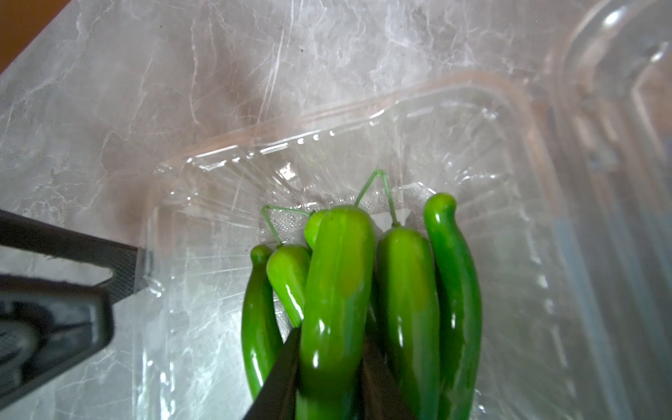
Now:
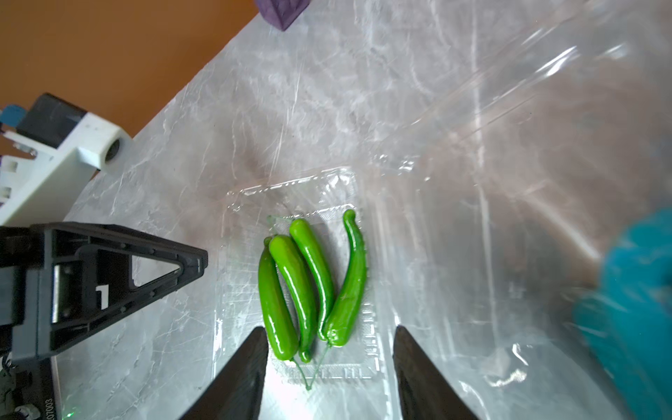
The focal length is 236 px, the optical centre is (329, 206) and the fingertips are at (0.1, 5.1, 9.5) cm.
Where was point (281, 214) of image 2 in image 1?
[279, 202]
